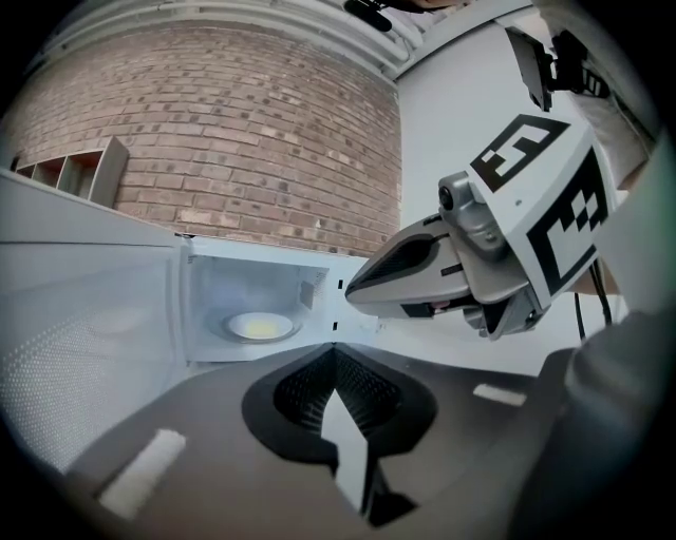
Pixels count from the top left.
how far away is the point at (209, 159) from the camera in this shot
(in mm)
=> About 423 mm.
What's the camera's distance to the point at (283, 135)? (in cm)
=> The point at (283, 135) sits about 54.0 cm away.
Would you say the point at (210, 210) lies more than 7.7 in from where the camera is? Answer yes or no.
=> yes
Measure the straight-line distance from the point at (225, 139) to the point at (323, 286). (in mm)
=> Somewhere around 665 mm.
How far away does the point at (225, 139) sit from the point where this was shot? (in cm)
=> That's 43.5 cm.
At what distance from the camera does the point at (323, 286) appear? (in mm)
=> That's 368 mm.
